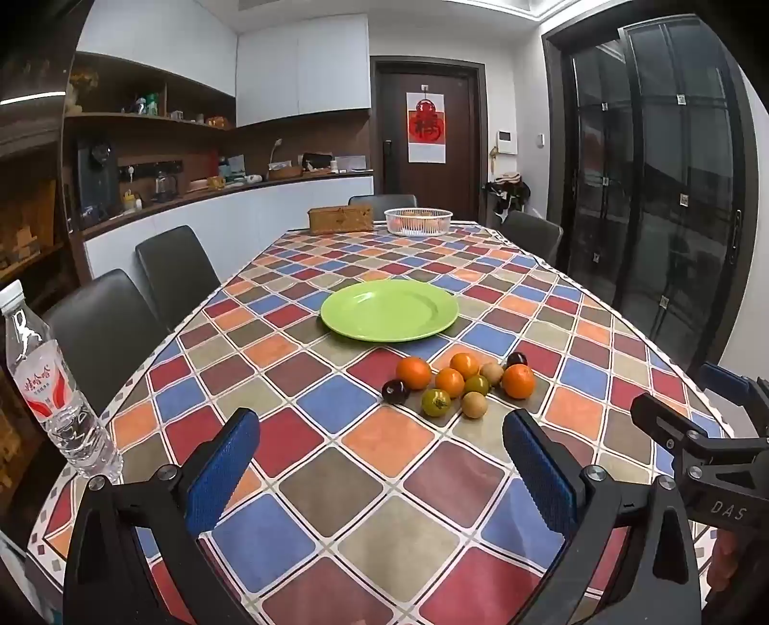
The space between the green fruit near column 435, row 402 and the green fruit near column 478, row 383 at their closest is 2.7 cm.
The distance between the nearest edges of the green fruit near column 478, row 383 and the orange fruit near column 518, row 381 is 1.8 cm.
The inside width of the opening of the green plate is 19.3 cm.
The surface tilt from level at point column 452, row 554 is 0 deg.
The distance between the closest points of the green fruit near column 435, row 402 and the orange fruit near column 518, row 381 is 6.7 cm.
